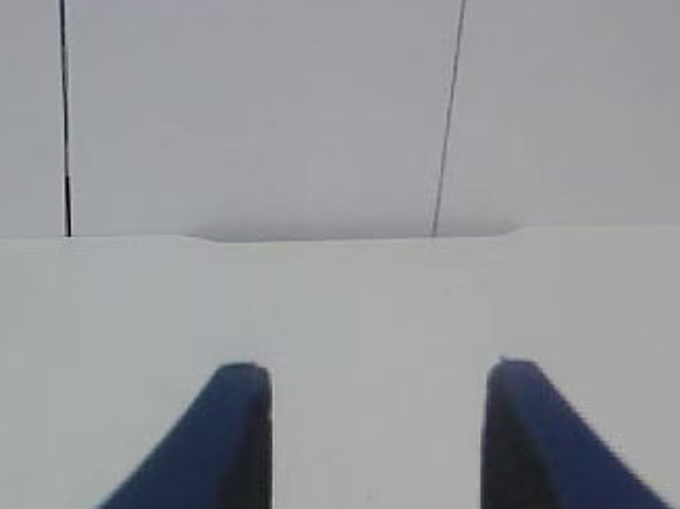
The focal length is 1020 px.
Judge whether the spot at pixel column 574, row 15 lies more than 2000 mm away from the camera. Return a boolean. false
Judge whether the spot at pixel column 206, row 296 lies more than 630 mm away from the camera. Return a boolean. true
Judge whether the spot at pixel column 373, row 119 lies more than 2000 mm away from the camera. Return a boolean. false
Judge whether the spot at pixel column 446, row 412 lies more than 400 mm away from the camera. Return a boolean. true
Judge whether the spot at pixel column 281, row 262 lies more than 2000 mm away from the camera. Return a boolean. false
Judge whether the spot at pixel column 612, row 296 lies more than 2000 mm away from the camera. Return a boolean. false
